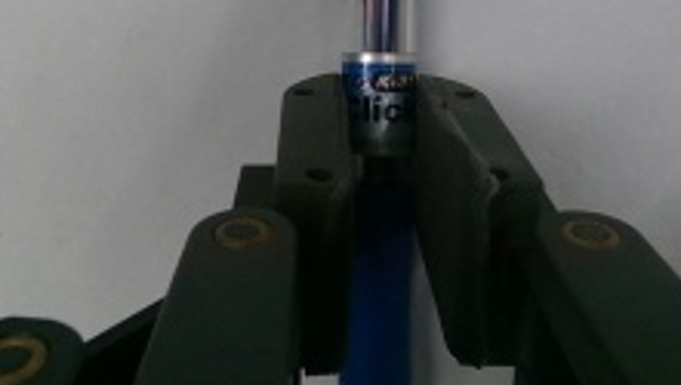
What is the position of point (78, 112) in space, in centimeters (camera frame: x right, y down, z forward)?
(-5.0, -1.5, 12.7)

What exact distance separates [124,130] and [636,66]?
3.51 inches

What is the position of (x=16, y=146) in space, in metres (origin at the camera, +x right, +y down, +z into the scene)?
(-0.064, -0.009, 0.132)

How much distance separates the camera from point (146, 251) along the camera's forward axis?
0.421 feet

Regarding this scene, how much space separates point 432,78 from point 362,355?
4.2 centimetres

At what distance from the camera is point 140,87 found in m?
0.122

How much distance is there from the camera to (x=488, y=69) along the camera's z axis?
10.6 centimetres

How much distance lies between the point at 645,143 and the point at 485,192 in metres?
0.043

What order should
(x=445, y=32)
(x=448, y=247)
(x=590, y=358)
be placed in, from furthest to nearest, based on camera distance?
(x=445, y=32)
(x=448, y=247)
(x=590, y=358)

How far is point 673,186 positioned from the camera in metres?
0.102

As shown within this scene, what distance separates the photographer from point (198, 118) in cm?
12.0

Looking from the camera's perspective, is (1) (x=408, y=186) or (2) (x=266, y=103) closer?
(1) (x=408, y=186)

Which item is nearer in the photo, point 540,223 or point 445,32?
point 540,223

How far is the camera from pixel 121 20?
4.75 inches

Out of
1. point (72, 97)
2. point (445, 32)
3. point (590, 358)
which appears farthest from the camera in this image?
point (72, 97)

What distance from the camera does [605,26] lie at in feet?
0.328

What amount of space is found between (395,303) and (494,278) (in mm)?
24

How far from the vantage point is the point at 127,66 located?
12.2 cm

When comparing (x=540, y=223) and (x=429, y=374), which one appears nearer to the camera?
(x=540, y=223)

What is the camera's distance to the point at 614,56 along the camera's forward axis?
0.330ft

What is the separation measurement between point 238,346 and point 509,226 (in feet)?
0.107

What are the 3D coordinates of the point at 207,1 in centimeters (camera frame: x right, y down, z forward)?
(-2.3, -3.4, 11.6)
